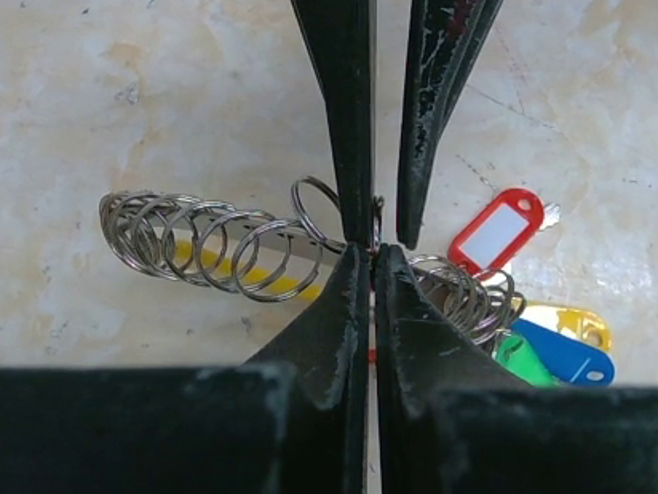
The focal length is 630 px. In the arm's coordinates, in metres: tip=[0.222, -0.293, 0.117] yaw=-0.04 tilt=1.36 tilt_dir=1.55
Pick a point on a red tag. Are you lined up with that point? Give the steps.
Red tag: at (503, 227)
Going straight down, the gripper lands at: (403, 357)
Offset right in the image ≈ 0.042 m
Offset up in the image ≈ 0.054 m
Image right, in the arm's axes = (cos(yaw), sin(yaw)) = (cos(-0.04), sin(-0.04)) = (0.999, -0.040)
Image up, in the arm's axes = (-sin(yaw), cos(yaw)) = (0.040, 0.999)
Move = offset right × image right + offset up × image up = 0.042 × (0.999, -0.040) + 0.054 × (0.040, 0.999) = (0.044, 0.052) m
Goal = tip + move = (0.222, -0.293) + (0.044, 0.052) = (0.266, -0.241) m
Length of the move = √(0.044² + 0.052²) = 0.068 m
Lined up (within 0.02 m)? 0.068 ≥ 0.02, so no
